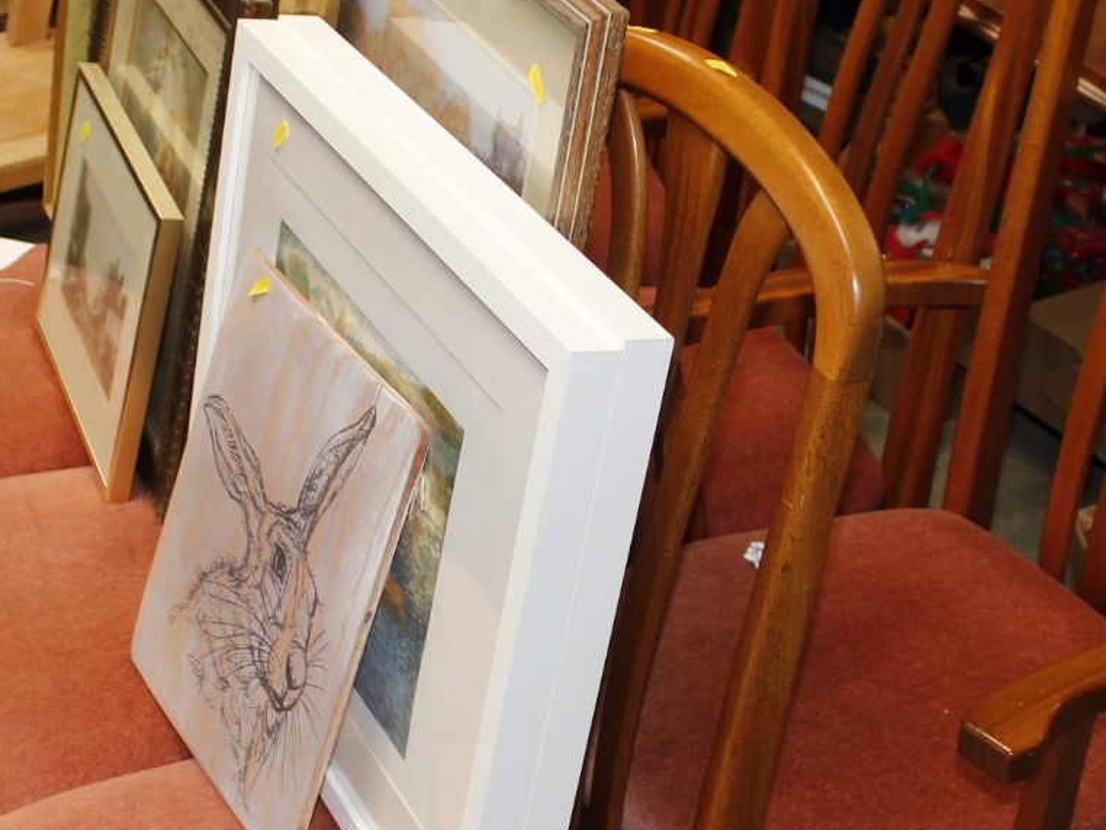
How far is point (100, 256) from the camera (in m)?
1.786
